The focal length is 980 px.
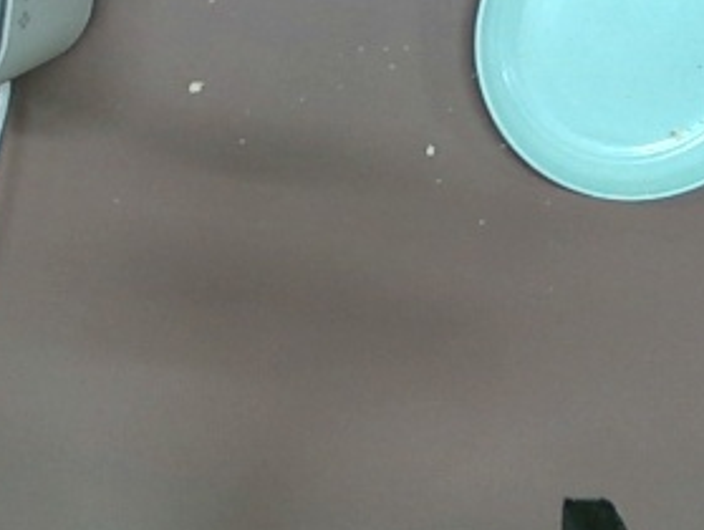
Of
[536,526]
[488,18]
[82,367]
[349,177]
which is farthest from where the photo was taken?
[536,526]

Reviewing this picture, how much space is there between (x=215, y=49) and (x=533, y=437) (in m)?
0.335

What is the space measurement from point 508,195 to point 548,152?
4.0cm

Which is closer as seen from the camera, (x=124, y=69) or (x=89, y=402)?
(x=124, y=69)

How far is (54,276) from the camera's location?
639mm

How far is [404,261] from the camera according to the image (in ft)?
2.087

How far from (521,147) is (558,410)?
19.0 centimetres

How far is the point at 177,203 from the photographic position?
2.041 ft

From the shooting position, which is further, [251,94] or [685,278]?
[685,278]

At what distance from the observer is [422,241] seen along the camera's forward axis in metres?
0.632

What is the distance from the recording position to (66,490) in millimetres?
695

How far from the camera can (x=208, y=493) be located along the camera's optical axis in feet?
2.284

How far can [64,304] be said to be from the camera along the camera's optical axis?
0.646 metres

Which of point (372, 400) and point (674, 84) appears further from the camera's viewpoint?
point (372, 400)

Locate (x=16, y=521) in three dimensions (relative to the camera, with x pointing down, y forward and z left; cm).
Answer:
(17.7, 70.4, 23.5)

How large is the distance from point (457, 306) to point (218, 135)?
0.627 ft

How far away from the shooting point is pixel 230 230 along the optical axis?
2.062 feet

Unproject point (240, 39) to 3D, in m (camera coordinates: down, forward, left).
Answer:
(-0.138, 0.585, 0.068)

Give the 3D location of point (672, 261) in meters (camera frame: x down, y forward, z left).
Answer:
(-0.004, 0.637, -0.207)

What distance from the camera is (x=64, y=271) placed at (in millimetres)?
638

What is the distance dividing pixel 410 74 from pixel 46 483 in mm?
377

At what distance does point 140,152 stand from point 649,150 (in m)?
0.317

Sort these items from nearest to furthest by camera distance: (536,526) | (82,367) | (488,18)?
(488,18), (82,367), (536,526)
